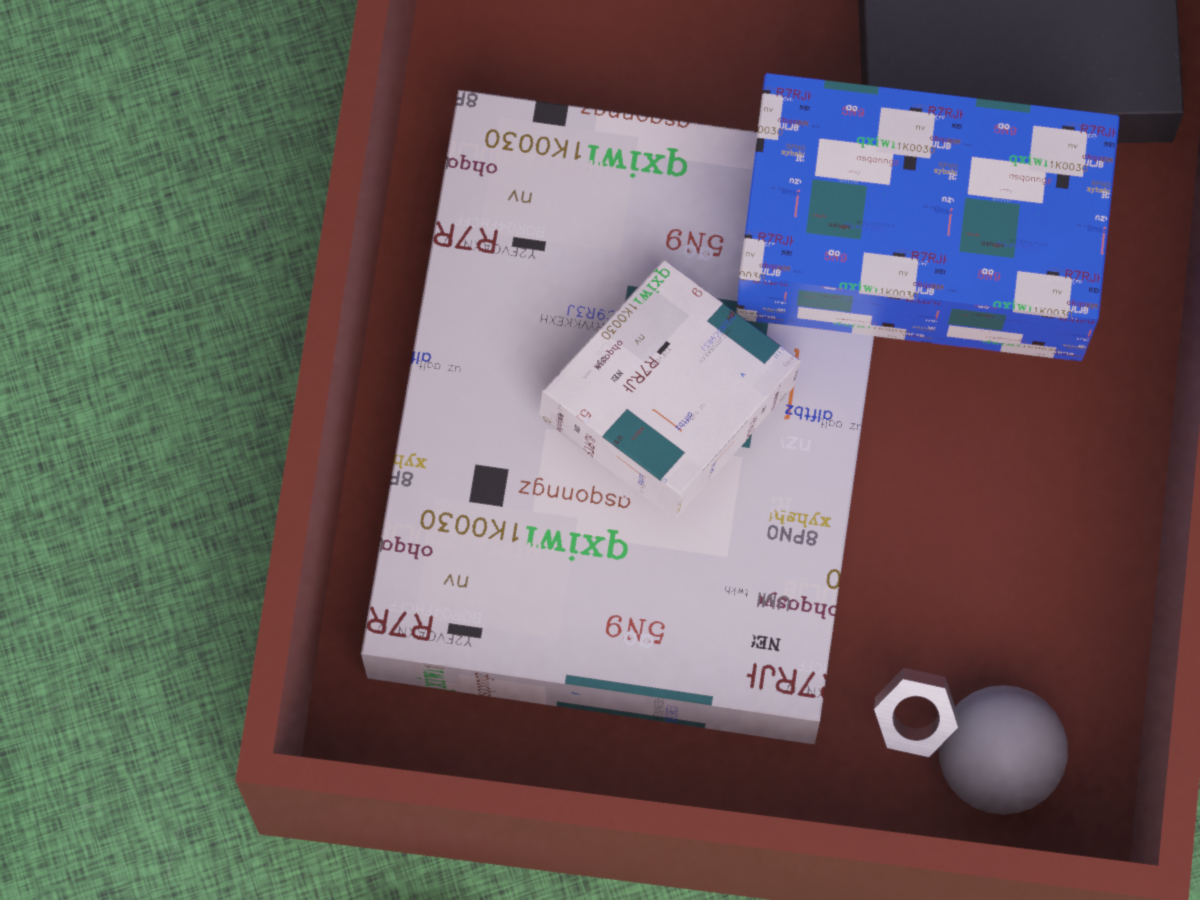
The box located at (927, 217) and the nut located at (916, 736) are 0.23 metres apart.
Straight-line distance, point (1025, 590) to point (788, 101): 0.25 metres.
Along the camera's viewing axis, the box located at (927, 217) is 1.80 metres out.
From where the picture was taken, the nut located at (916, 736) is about 1.80 metres away.
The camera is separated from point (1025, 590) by 1.87 metres.
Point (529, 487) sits 1.83 metres from the camera.
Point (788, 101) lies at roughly 1.81 metres from the camera.
